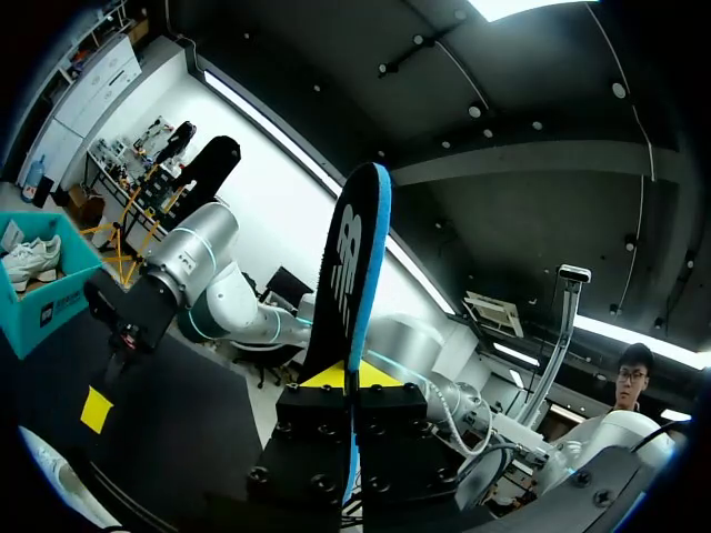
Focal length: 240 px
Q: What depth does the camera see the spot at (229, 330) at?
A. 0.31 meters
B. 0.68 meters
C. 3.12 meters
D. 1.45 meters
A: A
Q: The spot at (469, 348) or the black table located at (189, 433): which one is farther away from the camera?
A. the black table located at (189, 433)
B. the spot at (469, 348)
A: B
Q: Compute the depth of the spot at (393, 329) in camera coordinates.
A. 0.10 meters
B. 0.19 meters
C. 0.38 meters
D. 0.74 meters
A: C
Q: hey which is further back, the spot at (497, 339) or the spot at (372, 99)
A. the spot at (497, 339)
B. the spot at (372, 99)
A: A
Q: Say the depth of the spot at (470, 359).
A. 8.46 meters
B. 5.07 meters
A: B
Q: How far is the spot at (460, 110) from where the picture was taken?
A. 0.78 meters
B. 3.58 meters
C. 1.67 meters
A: C
